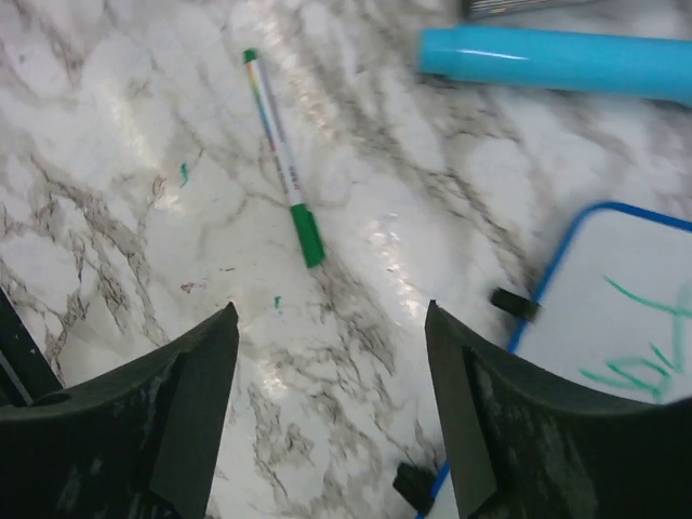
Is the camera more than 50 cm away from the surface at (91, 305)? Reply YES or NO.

NO.

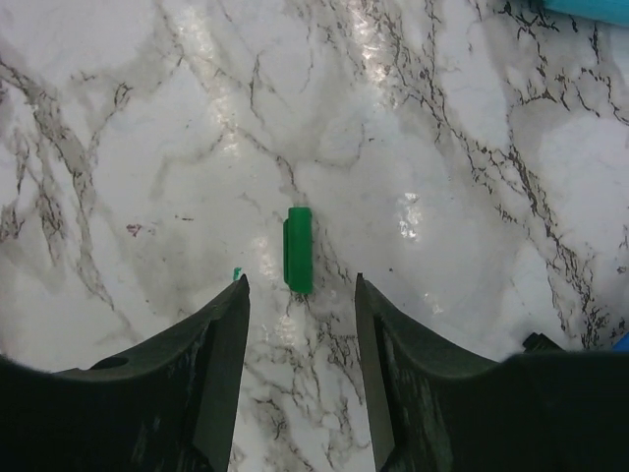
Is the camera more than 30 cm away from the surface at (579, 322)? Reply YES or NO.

NO.

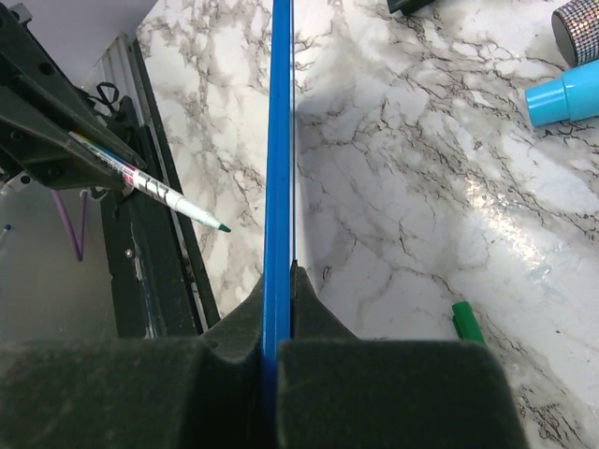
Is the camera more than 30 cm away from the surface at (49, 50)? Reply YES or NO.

YES.

